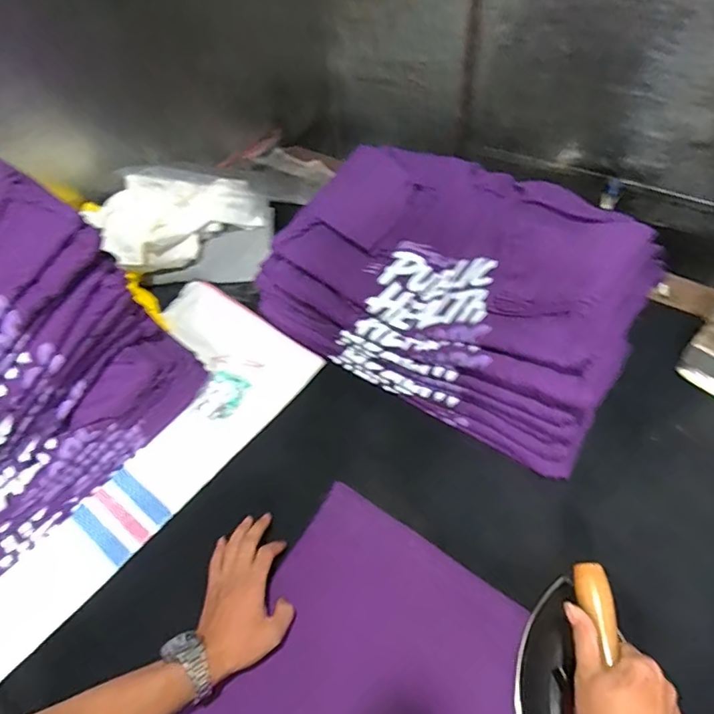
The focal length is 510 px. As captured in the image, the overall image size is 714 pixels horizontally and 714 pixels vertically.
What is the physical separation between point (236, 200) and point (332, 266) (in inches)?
11.95

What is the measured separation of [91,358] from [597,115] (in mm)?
1130

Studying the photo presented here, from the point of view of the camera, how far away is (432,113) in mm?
1309

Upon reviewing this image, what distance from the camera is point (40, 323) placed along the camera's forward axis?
0.586 m

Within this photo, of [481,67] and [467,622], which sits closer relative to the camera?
[467,622]

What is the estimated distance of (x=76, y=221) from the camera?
57.7cm

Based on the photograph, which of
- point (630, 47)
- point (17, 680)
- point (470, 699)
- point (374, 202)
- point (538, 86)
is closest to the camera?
point (470, 699)

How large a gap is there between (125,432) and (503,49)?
1.105 meters

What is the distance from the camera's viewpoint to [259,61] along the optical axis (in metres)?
1.264

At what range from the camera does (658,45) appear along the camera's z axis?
3.241ft

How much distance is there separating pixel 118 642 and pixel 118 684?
172 millimetres

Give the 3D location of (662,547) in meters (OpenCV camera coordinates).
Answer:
(0.373, 0.232, 0.618)

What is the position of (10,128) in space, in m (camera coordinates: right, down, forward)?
(-0.566, -0.374, 0.827)

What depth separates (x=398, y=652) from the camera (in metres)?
0.552

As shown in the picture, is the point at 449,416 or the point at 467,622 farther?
the point at 449,416

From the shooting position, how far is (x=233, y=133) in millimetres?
1269

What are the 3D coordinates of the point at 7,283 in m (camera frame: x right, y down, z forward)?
(-0.387, -0.081, 0.559)

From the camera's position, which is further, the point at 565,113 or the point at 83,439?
the point at 565,113

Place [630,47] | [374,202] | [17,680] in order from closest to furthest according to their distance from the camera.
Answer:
1. [17,680]
2. [374,202]
3. [630,47]

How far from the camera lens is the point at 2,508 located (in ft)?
2.070

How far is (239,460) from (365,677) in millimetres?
335

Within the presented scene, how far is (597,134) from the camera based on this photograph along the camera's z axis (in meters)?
1.152

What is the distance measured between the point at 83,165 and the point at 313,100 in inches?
25.63
